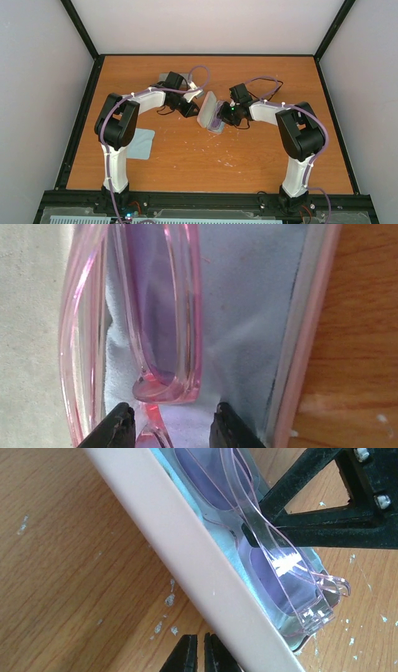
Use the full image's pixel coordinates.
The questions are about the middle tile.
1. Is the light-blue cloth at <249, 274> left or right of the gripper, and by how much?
right 2.1 centimetres
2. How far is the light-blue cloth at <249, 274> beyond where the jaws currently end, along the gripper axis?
0.6 centimetres
